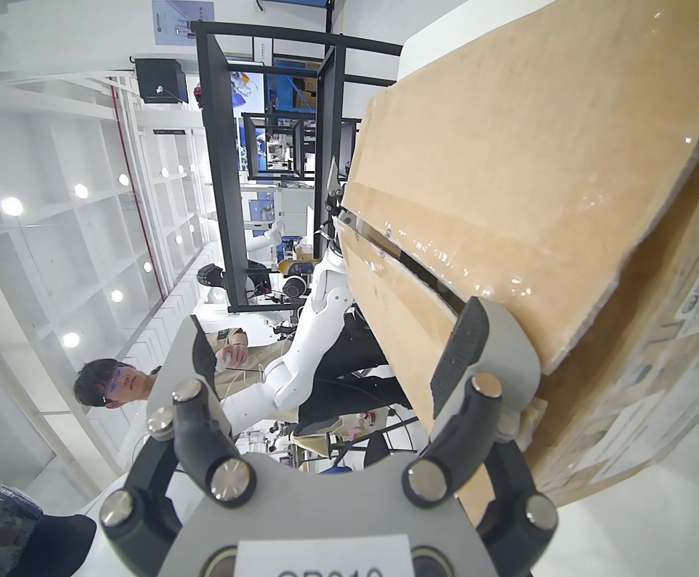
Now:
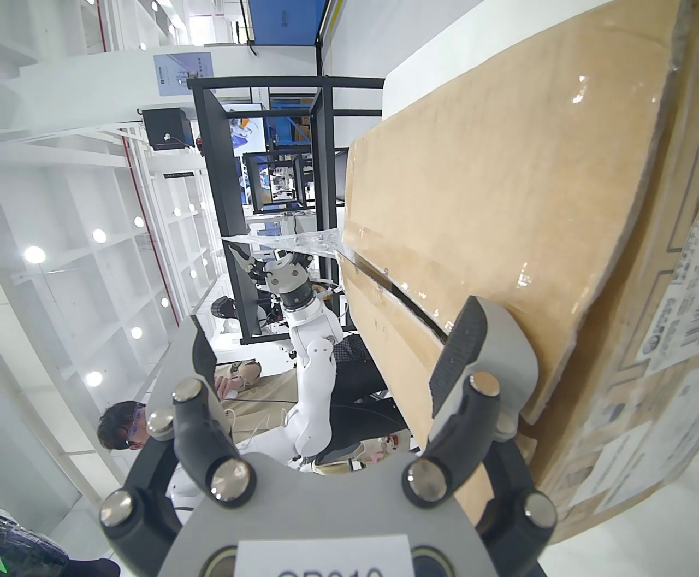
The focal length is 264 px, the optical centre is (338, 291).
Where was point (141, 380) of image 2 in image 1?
[119, 343]
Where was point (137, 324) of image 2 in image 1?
[118, 287]
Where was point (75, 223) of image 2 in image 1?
[56, 175]
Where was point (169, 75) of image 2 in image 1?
[167, 22]
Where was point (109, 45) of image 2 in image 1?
out of view
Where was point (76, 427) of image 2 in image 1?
[51, 387]
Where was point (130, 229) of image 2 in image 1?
[114, 186]
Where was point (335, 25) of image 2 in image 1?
out of view
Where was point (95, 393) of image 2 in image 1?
[71, 354]
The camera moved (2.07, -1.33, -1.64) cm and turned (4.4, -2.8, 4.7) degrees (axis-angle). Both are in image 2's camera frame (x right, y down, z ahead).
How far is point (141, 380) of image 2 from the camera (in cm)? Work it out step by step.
Match in image 1: (119, 343)
Lens distortion: small
Without the rotation = (119, 343) rotated by (-4.4, 2.8, -4.7) degrees = (141, 379)
Disparity in y = 379 − 380 = -1 px, too small to triangulate
Estimated depth ≈ 432.5 cm
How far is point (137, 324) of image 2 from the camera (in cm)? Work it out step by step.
Match in image 1: (118, 287)
Lens distortion: small
Without the rotation = (118, 287) rotated by (-4.4, 2.8, -4.7) degrees = (139, 324)
Disparity in x = 139 − 137 = 2 px, too small to triangulate
Estimated depth ≈ 438.9 cm
